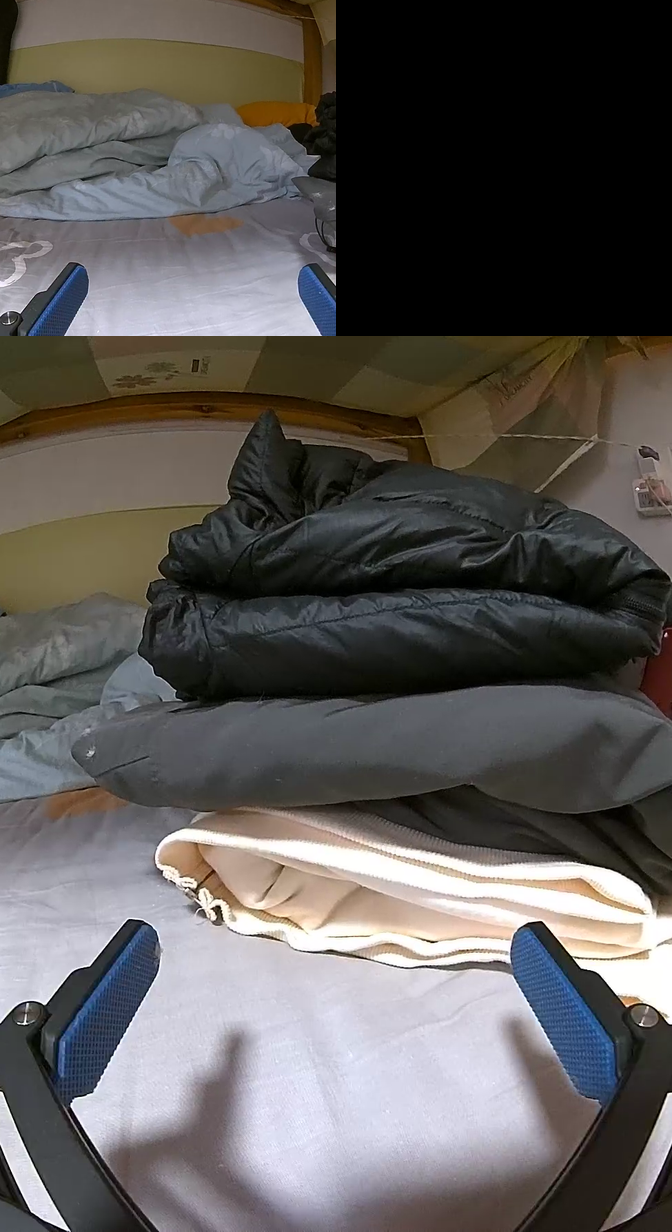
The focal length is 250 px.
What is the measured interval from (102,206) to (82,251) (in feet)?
0.438

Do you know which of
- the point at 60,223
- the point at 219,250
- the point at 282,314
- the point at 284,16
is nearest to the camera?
the point at 282,314

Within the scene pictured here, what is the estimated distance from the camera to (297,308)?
0.194 metres

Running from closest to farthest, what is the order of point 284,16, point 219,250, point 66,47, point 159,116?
point 219,250
point 159,116
point 66,47
point 284,16

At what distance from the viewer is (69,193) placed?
0.482 metres

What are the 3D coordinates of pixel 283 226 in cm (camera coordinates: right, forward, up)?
(20.8, 40.6, -10.3)

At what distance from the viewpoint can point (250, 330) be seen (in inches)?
6.81

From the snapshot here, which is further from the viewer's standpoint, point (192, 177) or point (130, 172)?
point (130, 172)

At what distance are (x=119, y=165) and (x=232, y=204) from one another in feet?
0.940

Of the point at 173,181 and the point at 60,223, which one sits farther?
the point at 173,181

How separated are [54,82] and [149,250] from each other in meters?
0.819

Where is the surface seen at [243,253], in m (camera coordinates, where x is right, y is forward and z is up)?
(0.105, 0.321, -0.118)

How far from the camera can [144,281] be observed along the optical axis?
25.8cm

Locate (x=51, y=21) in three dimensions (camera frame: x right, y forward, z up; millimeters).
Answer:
(-525, 882, 656)

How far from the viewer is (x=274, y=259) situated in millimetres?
297

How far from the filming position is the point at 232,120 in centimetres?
78.0

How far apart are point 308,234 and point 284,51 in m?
1.092

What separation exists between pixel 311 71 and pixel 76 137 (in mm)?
1181

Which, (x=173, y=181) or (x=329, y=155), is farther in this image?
(x=173, y=181)

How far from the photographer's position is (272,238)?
1.182 ft

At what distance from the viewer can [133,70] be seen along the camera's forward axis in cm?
99.1

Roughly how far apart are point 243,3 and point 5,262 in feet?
4.433

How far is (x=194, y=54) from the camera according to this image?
1.030 metres
